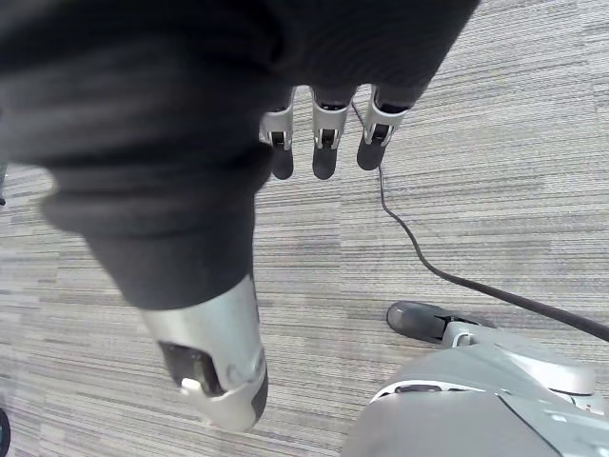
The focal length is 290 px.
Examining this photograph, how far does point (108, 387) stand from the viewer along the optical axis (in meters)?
0.84

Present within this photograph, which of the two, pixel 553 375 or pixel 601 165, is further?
pixel 601 165

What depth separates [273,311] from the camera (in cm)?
67.8

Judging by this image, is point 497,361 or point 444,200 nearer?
point 497,361

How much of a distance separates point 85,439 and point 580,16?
1.59 m

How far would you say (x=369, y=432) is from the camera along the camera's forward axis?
0.14 meters

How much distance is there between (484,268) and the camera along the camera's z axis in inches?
21.05

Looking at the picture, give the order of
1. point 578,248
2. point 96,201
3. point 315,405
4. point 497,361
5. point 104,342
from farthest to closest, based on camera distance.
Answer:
point 104,342 → point 315,405 → point 578,248 → point 497,361 → point 96,201

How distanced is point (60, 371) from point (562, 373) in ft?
4.11

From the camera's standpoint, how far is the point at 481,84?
0.58 meters

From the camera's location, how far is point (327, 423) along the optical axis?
0.60 meters

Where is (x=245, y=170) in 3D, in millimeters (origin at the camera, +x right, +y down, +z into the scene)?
(-9, -12, 51)

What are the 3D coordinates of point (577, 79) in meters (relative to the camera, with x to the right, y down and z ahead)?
(0.523, -0.293, 0.521)

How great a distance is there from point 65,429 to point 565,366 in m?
1.24

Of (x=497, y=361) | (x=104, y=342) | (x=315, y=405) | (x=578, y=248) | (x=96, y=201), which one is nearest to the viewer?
(x=96, y=201)

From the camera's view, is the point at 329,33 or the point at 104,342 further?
the point at 104,342

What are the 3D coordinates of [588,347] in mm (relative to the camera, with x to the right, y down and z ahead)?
(491, 184, 470)

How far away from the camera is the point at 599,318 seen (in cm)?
47.4

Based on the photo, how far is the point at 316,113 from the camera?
127 millimetres

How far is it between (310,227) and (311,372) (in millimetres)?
321

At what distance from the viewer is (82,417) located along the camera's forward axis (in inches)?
34.07

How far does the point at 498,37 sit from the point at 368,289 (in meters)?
0.58

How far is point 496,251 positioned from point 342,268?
289 mm
